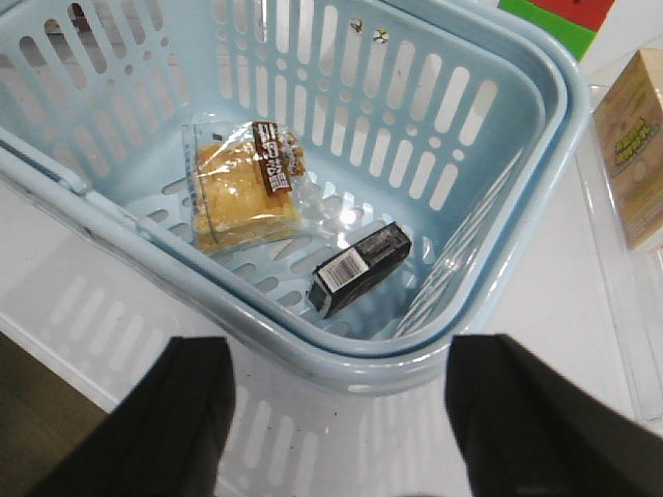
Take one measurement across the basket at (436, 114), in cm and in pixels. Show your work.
Physical size: about 22.0 cm
Edge pixels: (37, 195), (549, 195)
Size in the image = 549 - 37 = 512 px
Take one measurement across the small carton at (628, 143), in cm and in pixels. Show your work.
Physical size: about 15.8 cm
Edge pixels: (628, 63), (628, 243)
Size in the image = 243 - 63 = 180 px
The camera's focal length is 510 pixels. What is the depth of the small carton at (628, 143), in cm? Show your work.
Distance from the camera = focal length * physical size / size in the image = 510 * 15.8 / 180 = 44.8 cm
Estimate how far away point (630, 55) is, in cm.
56.0
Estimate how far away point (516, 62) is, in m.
0.29
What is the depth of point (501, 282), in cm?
20.7
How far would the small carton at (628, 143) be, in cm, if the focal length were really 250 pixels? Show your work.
Distance from the camera = focal length * physical size / size in the image = 250 * 15.8 / 180 = 21.9 cm
